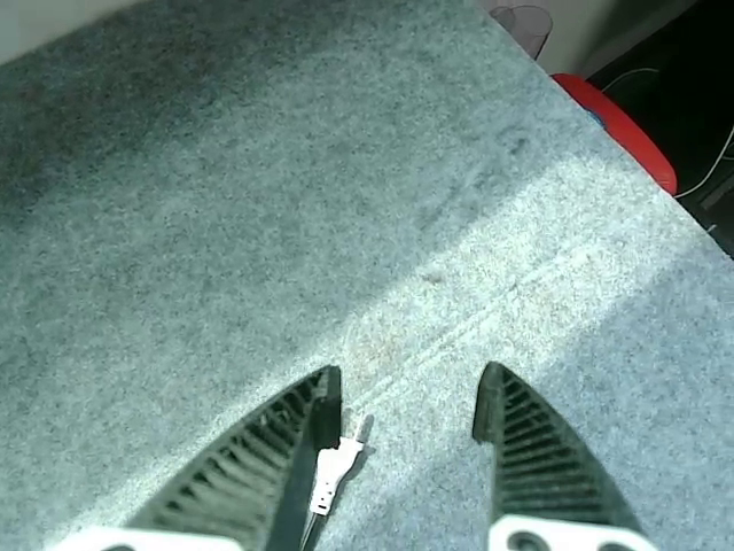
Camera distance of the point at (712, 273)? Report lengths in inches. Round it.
13 in
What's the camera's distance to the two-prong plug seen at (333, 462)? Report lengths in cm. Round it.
26 cm
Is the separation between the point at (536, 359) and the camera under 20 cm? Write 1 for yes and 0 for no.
0
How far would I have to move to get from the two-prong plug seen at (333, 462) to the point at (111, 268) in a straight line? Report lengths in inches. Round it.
6 in
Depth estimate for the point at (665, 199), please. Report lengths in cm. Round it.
34 cm
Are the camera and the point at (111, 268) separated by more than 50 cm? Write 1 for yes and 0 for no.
0
